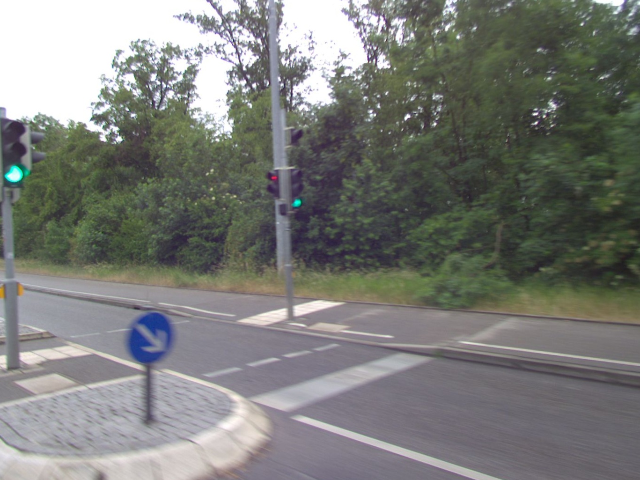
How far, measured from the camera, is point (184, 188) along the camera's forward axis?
2232cm

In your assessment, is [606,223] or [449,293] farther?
[606,223]

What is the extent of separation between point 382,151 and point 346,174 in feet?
14.0

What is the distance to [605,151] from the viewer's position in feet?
41.5

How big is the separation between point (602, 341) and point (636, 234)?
424 cm

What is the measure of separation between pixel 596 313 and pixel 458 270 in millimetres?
3313

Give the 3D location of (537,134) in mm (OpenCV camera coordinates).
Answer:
(6462, -3080, 15057)

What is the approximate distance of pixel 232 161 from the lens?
85.9 feet

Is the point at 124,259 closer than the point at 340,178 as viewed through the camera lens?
No

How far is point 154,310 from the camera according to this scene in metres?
11.7

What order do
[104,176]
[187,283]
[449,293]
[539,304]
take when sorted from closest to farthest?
[539,304]
[449,293]
[187,283]
[104,176]

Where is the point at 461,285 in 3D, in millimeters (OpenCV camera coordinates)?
(2931, 945, 10273)

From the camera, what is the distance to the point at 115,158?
107 ft

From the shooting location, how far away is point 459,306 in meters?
10.0

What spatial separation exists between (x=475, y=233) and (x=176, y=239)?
12.2 meters

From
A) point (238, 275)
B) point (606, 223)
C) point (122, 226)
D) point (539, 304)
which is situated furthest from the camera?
point (122, 226)

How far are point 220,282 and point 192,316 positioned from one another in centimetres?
618

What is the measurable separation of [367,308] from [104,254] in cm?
1900

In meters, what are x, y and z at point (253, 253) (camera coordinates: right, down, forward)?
(-2.36, 0.44, 16.28)

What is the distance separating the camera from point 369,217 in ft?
51.3

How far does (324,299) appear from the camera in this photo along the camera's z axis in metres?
12.3

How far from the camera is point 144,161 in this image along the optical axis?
33.1 metres

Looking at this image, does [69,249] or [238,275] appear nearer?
[238,275]
